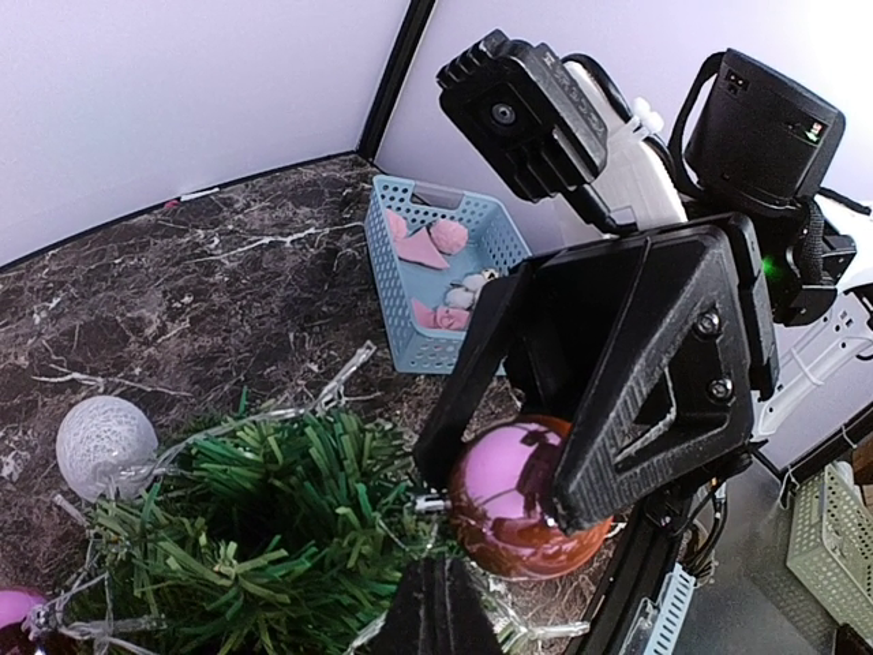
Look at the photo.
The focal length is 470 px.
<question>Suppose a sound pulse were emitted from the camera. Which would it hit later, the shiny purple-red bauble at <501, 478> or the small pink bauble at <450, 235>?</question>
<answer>The small pink bauble.</answer>
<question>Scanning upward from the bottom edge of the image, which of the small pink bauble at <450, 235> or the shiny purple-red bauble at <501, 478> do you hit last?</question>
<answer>The small pink bauble.</answer>
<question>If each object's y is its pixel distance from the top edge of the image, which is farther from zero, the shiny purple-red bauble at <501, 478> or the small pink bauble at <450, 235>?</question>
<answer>The shiny purple-red bauble.</answer>
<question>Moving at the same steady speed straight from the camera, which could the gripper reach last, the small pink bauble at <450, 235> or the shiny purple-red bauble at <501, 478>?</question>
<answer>The small pink bauble.</answer>
